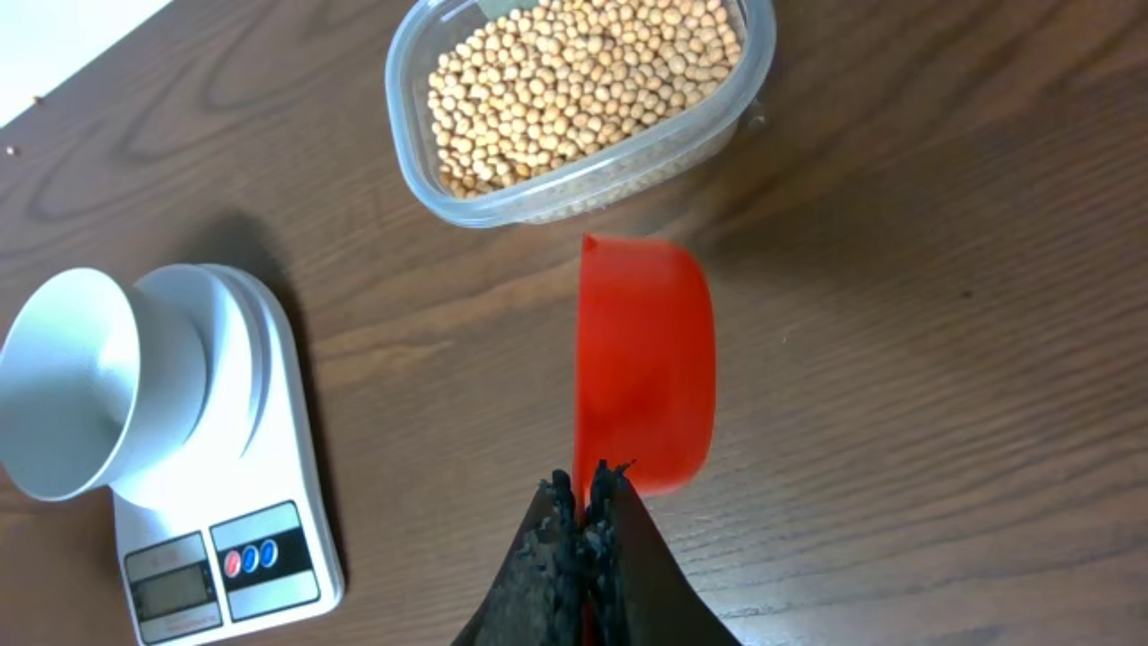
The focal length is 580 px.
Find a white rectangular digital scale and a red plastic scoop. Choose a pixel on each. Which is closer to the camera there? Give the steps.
White rectangular digital scale: pixel (225, 546), depth ≈ 32.6 cm
Red plastic scoop: pixel (648, 370), depth ≈ 11.1 cm
Compare the depths: 11.1 < 32.6
Closer: red plastic scoop
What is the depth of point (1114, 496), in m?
0.206
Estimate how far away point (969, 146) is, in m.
0.239
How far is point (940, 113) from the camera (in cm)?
24.4
